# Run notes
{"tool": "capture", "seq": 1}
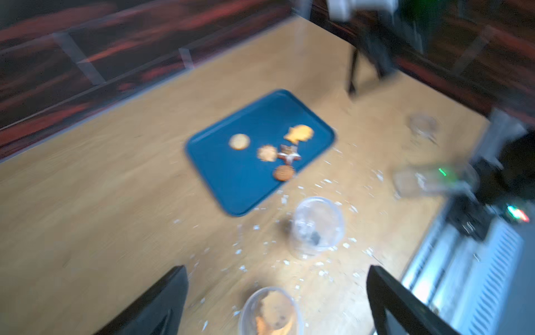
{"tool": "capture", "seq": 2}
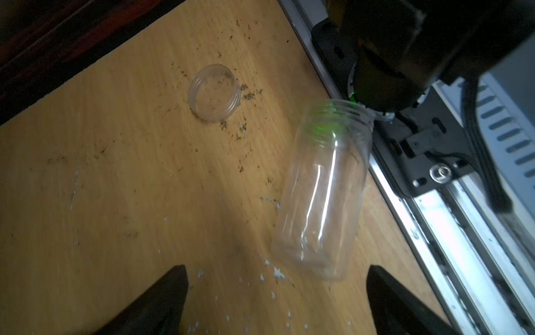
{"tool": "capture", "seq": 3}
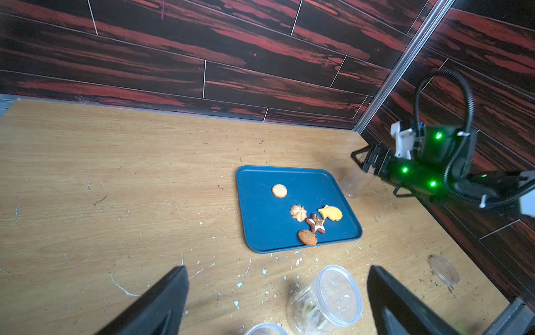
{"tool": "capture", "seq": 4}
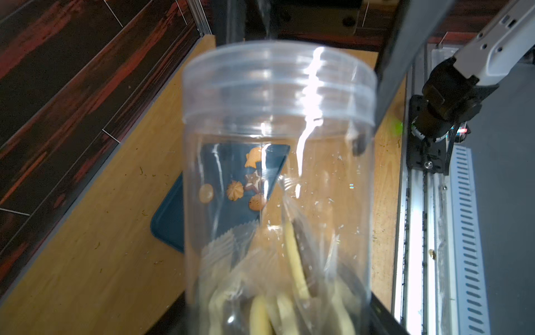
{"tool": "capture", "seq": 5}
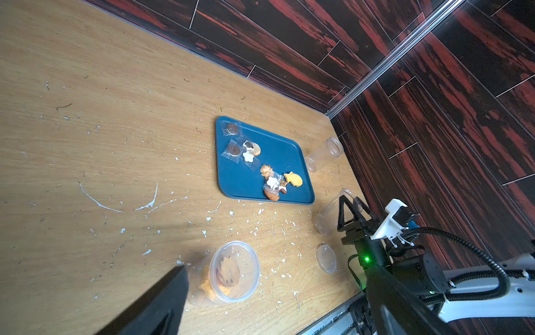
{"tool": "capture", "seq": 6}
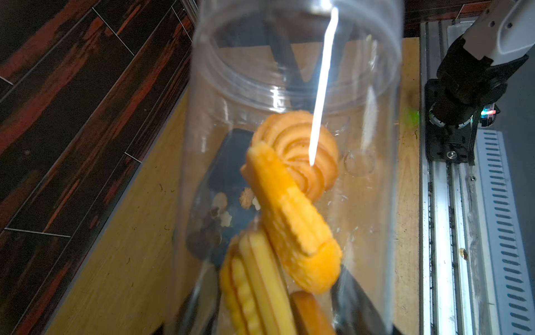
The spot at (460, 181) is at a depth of 34.2 centimeters.
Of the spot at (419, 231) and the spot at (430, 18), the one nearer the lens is the spot at (419, 231).
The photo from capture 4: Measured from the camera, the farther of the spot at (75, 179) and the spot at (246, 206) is the spot at (75, 179).
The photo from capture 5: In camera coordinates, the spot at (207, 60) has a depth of 59.1 centimeters.
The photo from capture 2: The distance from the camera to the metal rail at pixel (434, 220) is 16.5 centimeters.
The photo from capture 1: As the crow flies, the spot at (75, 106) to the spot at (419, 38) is 65.9 centimeters.
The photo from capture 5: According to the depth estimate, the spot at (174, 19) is 48.9 centimeters from the camera.
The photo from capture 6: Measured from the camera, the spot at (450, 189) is 34.3 centimeters away.
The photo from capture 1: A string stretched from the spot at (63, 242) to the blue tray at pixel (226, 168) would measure 29.9 centimeters.
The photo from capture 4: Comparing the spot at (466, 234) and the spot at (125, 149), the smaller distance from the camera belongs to the spot at (466, 234).
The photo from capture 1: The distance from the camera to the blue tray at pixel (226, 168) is 39.9 centimeters.
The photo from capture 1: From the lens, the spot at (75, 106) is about 43.4 centimeters away.
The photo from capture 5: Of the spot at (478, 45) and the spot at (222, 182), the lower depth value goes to the spot at (222, 182).
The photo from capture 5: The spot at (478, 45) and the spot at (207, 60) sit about 87.0 centimeters from each other.
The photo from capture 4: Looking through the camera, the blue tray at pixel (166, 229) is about 39.5 centimeters away.
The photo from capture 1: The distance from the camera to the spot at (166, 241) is 33.1 centimeters.
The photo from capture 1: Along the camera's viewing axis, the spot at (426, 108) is 51.6 centimeters out.
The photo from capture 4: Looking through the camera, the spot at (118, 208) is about 43.4 centimeters away.
